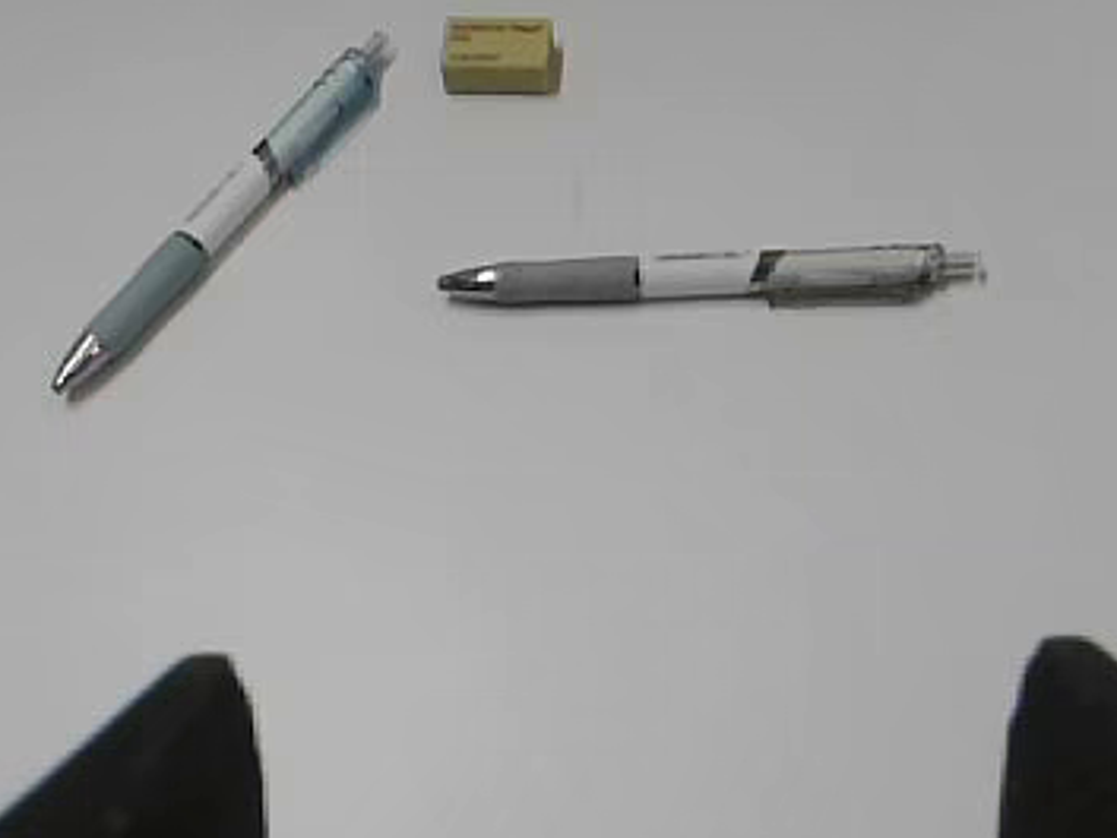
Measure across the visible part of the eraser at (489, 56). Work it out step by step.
Physical size ≈ 3.4 cm
Edge pixels: (444, 56), (561, 56)
Apparent size = 561 - 444 = 117 px
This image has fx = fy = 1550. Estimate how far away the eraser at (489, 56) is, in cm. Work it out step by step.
Distance from the camera = focal length · physical size / apparent size = 1550 · 3.4 / 117 = 45.0 cm
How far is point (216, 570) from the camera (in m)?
0.374
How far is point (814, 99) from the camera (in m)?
0.457
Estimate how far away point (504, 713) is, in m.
0.353
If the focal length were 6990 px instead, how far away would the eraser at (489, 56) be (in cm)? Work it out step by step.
Distance from the camera = focal length · physical size / apparent size = 6990 · 3.4 / 117 = 203.1 cm
